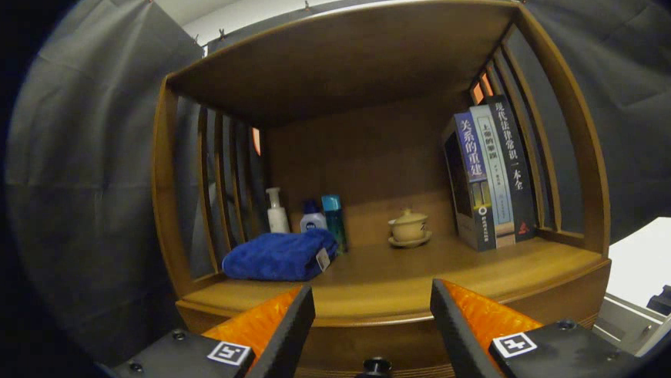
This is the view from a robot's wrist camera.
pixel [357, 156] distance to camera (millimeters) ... 674
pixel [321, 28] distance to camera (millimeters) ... 284
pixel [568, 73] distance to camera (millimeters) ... 161
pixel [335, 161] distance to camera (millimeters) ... 690
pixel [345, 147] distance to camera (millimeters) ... 682
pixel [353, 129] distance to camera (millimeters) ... 674
